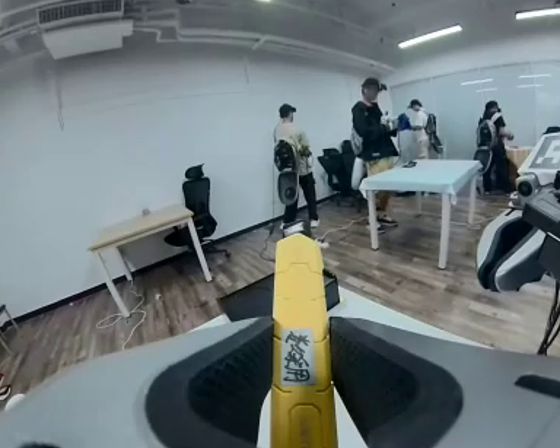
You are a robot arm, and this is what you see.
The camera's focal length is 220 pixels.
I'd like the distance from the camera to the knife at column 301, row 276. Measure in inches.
about 4.8 in
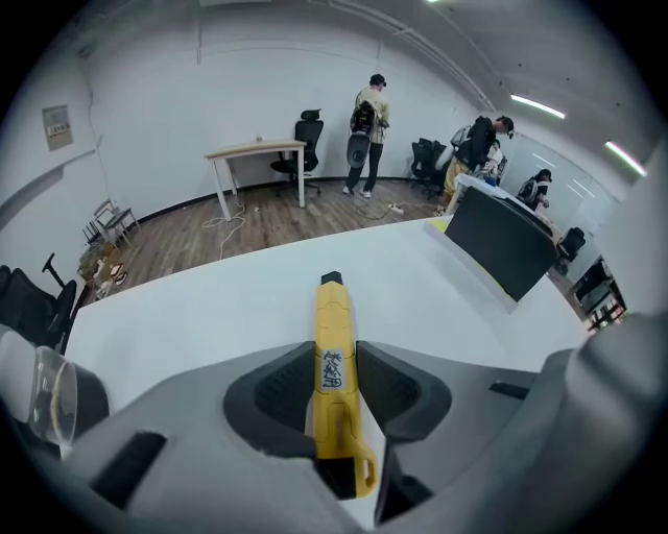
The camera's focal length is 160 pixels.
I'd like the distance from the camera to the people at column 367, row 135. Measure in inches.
about 63.0 in
